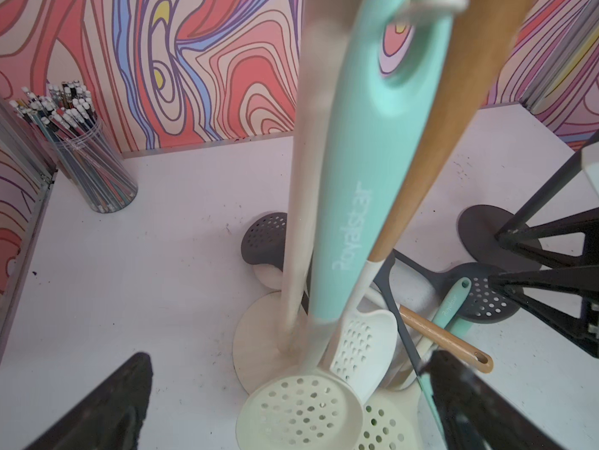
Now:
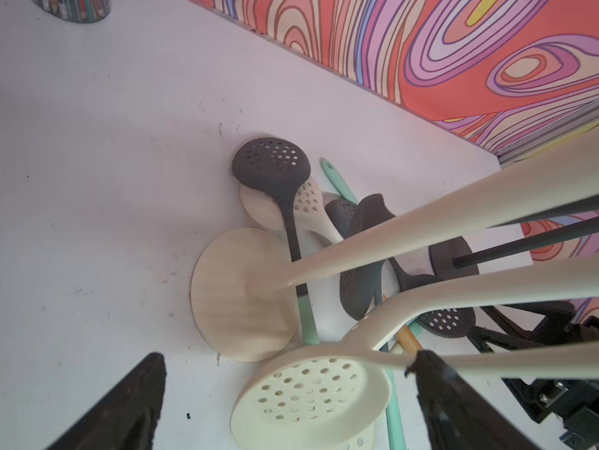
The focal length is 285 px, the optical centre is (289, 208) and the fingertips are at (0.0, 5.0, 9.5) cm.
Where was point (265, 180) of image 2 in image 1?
[263, 253]
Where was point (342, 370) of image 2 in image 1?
[315, 387]
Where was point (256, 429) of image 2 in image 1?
out of view
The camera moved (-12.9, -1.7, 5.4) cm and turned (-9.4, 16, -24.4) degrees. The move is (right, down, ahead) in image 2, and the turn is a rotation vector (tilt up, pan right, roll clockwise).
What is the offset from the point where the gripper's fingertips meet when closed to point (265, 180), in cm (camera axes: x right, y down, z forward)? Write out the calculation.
Match in image 1: (263, 253)
Lens distortion: small
Corrected for the turn = (263, 253) rotated by (9.4, -16, 24.4) degrees = (174, 175)
Disparity in x = 174 - 265 = -91 px
Pixels from centre = 174 - 289 = -115 px
Depth = (focal length * move right - pixels from centre * move ahead) / disparity = (285 * (-12.9) - (-115) * 5.4) / (-91) = (-3676.5 - (-621)) / (-91) = -3055.5 / (-91) = 33.6 cm
Right of the camera ≈ -2.8 cm
Down from the camera ≈ -3.1 cm
From the fingertips = (right, down, depth) - fingertips = (-2.8, -3.1, 33.6) - (0.0, 5.0, 9.5) = (-2.8, -8.1, 24.1) cm
Between the fingers? no
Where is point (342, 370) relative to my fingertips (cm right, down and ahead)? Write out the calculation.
Match in image 1: (315, 387)
Lens distortion: small
Corrected for the turn = (315, 387) rotated by (9.4, -16, 24.4) degrees = (173, 314)
Disparity in x = 173 - 342 = -169 px
Pixels from centre = 173 - 289 = -116 px
Depth = (focal length * move right - pixels from centre * move ahead) / disparity = (285 * (-12.9) - (-116) * 5.4) / (-169) = (-3676.5 - (-626.4)) / (-169) = -3050.1 / (-169) = 18.0 cm
Right of the camera ≈ 3.4 cm
Down from the camera ≈ 9.6 cm
From the fingertips = (right, down, depth) - fingertips = (3.4, 9.6, 18.0) - (0.0, 5.0, 9.5) = (3.4, 4.6, 8.5) cm
Between the fingers? no
